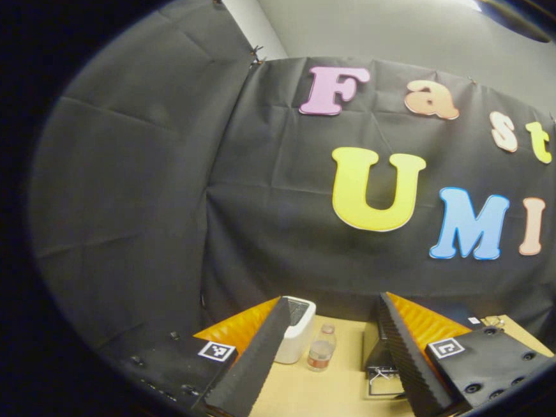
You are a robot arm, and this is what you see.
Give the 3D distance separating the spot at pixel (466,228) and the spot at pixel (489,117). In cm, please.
64.7
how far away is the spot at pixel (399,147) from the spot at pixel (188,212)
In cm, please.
85.5
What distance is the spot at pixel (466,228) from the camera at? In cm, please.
53.1
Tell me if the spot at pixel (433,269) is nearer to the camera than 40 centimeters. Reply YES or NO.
NO
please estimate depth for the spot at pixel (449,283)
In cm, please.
54.3
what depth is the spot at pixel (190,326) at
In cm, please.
66.4
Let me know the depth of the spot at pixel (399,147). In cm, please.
65.9
